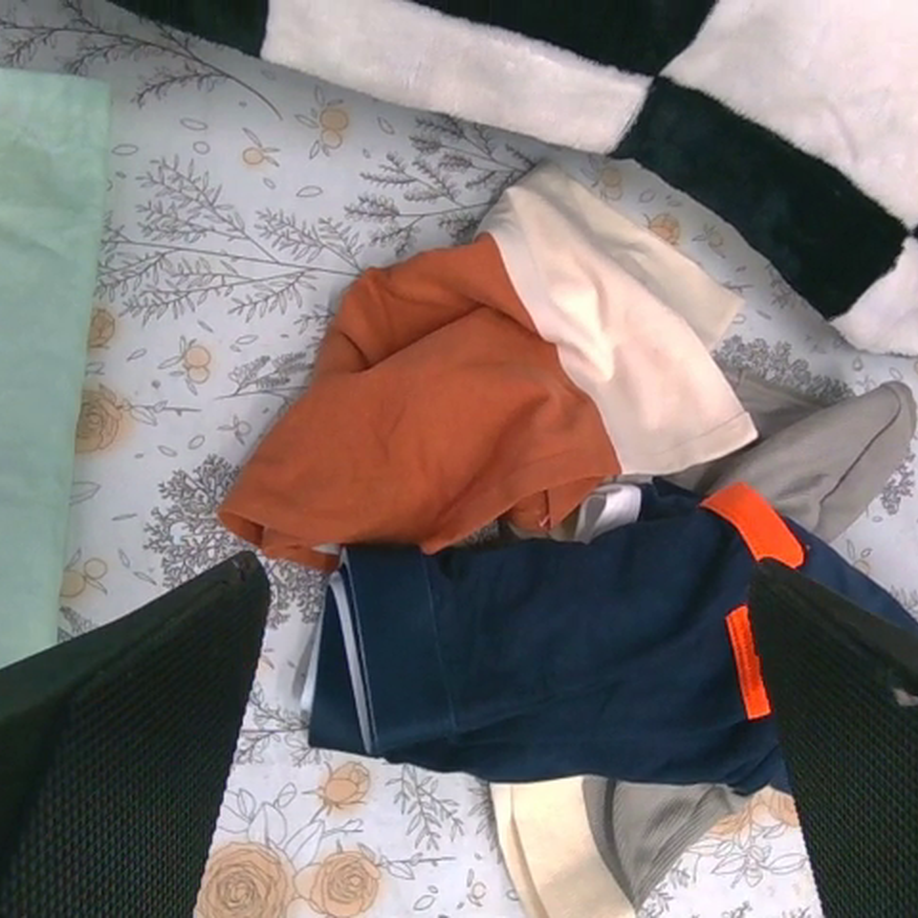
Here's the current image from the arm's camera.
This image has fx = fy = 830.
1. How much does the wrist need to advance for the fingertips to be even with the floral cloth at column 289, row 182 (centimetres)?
26.1 cm
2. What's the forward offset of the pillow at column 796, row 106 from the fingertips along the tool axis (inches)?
9.5 in
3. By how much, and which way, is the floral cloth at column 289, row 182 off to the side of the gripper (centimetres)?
left: 10.5 cm
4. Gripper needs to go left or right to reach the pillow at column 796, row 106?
right
